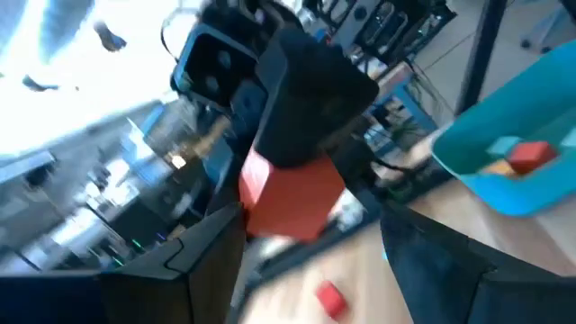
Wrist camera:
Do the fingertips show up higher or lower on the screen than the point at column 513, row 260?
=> Higher
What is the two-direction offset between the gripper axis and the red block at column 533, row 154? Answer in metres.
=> 0.24 metres to the right, 0.04 metres down
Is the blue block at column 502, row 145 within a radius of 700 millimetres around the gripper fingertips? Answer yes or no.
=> Yes
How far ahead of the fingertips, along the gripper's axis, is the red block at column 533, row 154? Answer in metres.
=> 0.18 metres
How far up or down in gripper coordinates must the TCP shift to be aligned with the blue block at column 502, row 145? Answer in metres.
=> 0.05 metres down
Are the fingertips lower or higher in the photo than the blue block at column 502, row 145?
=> Lower
